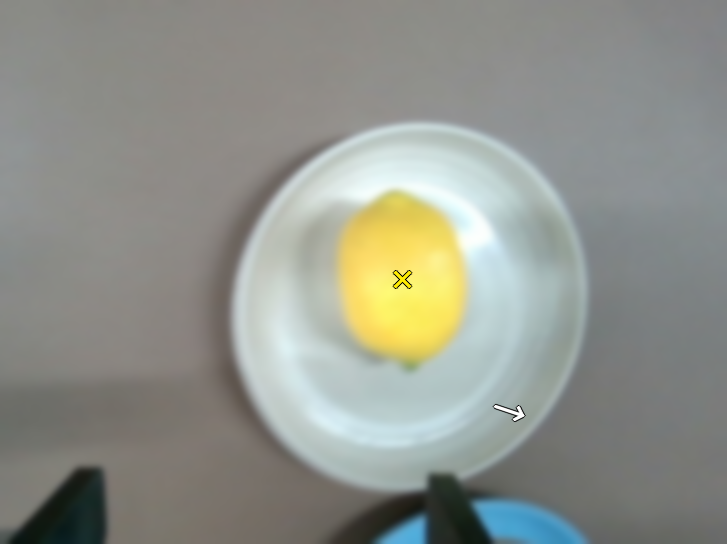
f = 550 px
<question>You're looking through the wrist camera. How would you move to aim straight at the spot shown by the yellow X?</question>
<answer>Right: 5.6 centimeters, then up: 6.1 centimeters.</answer>
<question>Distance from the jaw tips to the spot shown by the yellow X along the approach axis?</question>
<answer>Approx. 8.6 centimeters.</answer>
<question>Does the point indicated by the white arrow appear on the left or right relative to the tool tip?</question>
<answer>Right.</answer>
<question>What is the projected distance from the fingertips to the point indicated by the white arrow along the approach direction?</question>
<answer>Approx. 15.0 centimeters.</answer>
